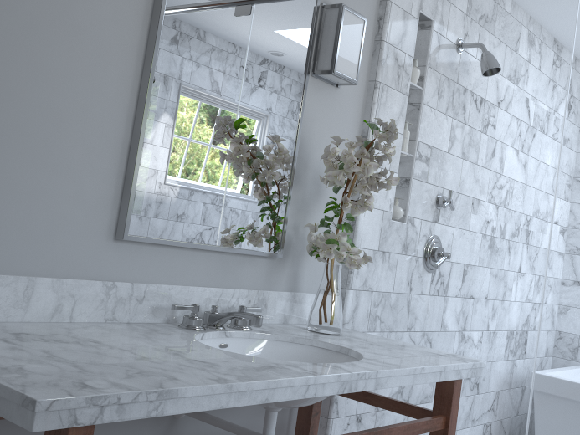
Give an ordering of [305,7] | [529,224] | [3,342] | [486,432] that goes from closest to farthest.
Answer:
[3,342] → [305,7] → [486,432] → [529,224]

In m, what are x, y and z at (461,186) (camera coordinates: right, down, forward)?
(1.40, -0.26, 6.08)

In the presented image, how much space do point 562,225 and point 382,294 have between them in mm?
2075

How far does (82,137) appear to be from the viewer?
1.87 meters

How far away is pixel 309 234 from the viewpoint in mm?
2572

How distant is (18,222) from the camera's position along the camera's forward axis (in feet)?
5.77

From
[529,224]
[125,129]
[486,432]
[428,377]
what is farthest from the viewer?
[529,224]

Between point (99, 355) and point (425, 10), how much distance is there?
593 cm

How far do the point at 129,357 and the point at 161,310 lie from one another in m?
0.58

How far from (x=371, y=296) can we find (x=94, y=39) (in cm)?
397

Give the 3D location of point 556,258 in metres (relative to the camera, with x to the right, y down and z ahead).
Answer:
(2.29, 0.35, 6.47)

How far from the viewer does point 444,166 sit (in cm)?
611

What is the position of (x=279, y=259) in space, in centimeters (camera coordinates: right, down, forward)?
(-4, 14, 255)

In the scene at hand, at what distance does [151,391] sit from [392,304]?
437 cm

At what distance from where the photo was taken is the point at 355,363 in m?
1.94

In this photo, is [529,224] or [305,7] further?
[529,224]

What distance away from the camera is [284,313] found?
2.58 m

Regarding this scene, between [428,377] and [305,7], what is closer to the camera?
[428,377]

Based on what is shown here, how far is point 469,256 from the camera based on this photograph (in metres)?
5.86

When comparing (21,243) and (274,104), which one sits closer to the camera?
(21,243)

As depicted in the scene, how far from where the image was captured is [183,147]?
2.11 metres

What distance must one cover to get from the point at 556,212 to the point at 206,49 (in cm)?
515

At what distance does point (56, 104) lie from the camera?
1.80 meters
